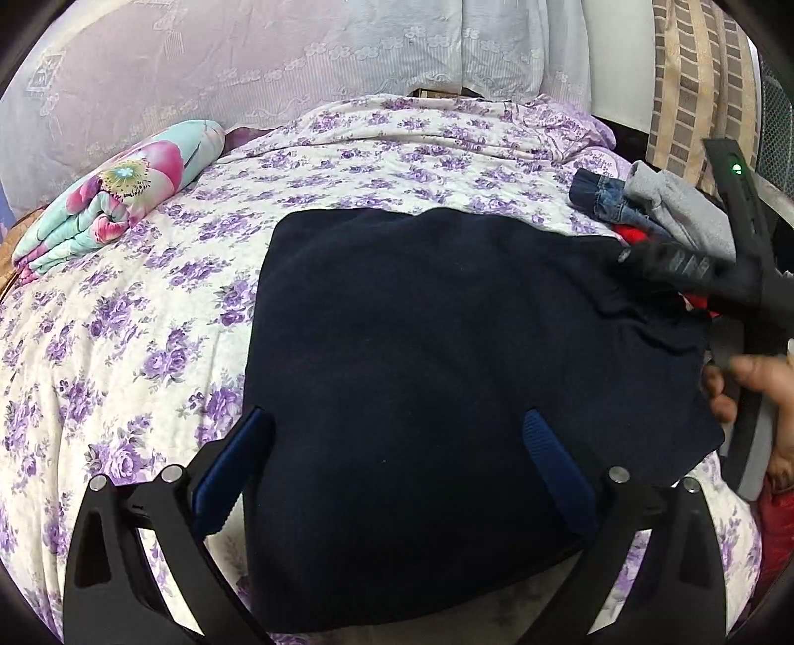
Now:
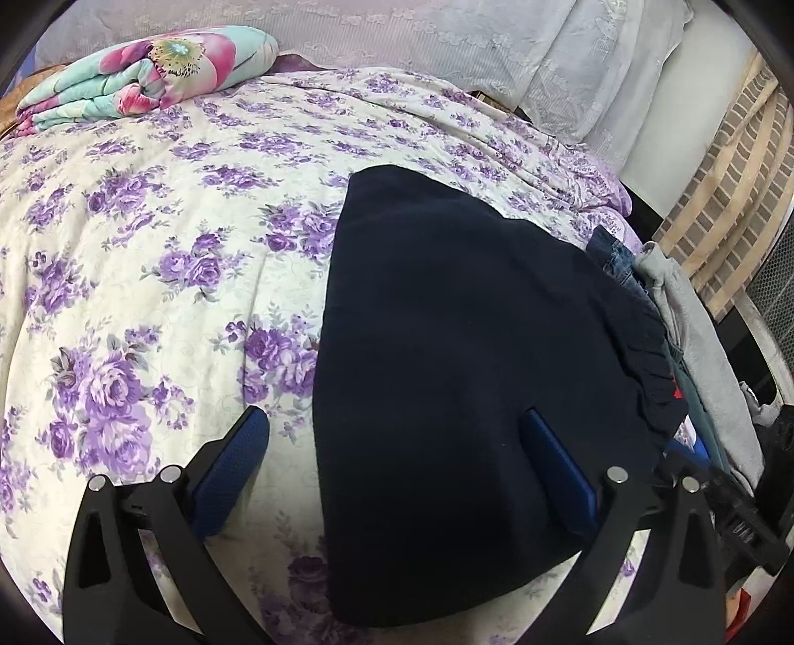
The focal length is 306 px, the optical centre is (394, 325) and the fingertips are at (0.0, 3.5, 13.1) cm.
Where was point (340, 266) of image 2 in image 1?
[259, 325]
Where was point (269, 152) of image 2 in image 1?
[224, 235]
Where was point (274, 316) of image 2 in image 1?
[224, 377]
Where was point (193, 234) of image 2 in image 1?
[166, 333]
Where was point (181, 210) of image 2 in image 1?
[156, 316]
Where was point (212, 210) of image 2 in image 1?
[178, 308]
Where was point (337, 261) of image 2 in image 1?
[257, 322]
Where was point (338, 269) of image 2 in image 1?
[258, 329]
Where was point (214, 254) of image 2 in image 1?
[180, 345]
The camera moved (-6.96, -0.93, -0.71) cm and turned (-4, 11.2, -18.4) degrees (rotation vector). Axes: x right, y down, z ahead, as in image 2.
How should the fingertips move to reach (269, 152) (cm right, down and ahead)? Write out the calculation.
Match in image 1: (224, 235)
Lens distortion: large, but it mostly cancels out here
Corrected for the turn = (224, 235) rotated by (4, -11.2, 18.4) degrees = (179, 129)
Shift in x = 179 - 269 = -90 px
Pixels from centre = 179 - 394 = -215 px
Depth = (focal length * move right - pixels from centre * move ahead) / shift = (306 * (-6.96) - (-215) * (-0.71)) / (-90) = (-2129.76 - 152.65) / (-90) = -2282.41 / (-90) = 25.4 cm
Right of the camera ≈ -12.6 cm
Down from the camera ≈ -17.5 cm
Offset = (right, down, depth) - fingertips = (-12.6, -17.5, 25.4) - (0.0, 3.5, 13.1) = (-12.6, -21.0, 12.3) cm
Between the fingers? no
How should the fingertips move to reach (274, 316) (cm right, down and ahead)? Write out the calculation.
Match in image 1: (224, 377)
Lens distortion: too large to triangulate
Estimated depth ≈ 13.7 cm
Right of the camera ≈ -5.7 cm
Down from the camera ≈ -0.4 cm
Offset = (right, down, depth) - fingertips = (-5.7, -0.4, 13.7) - (0.0, 3.5, 13.1) = (-5.7, -3.9, 0.6) cm
Between the fingers? no
